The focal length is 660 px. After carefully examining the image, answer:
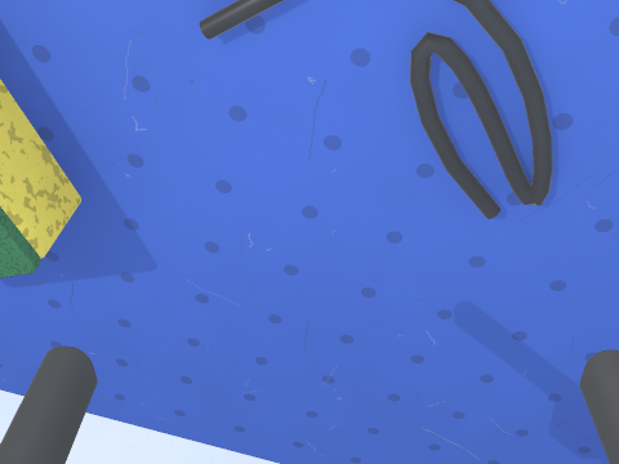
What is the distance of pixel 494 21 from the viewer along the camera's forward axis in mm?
164

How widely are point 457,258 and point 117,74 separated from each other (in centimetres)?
12.6

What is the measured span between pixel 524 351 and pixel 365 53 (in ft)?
0.455

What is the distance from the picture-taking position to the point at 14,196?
0.206 metres

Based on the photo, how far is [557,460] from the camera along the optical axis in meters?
0.302

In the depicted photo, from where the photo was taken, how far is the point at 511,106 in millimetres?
184

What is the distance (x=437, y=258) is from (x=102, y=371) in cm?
17.5

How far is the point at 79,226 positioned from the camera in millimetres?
248

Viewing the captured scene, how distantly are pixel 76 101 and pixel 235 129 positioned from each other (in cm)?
5.1

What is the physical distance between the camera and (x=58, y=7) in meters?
0.188

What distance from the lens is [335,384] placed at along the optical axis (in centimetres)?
29.0

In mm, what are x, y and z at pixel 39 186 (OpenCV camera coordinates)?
(-87, -15, 216)

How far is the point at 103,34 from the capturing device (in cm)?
19.2

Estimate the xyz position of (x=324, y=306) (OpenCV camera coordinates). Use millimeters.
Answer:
(6, 29, 256)

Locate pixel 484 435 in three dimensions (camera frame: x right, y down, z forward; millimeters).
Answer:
(80, 93, 297)

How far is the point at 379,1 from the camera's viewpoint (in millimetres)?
171
